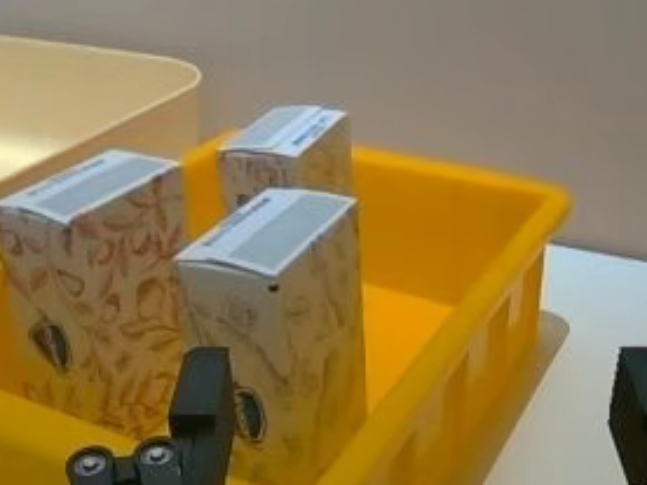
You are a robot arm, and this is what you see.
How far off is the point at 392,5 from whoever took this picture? 50.8 cm
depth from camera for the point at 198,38 57.4 cm
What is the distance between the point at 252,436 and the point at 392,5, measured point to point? 29.8 cm
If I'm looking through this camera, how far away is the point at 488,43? 49.4 cm
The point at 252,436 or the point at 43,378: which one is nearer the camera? The point at 252,436
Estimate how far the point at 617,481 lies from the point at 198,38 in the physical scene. 36.9 cm
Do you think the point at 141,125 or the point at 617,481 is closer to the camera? The point at 617,481
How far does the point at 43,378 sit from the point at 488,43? 29.3 cm
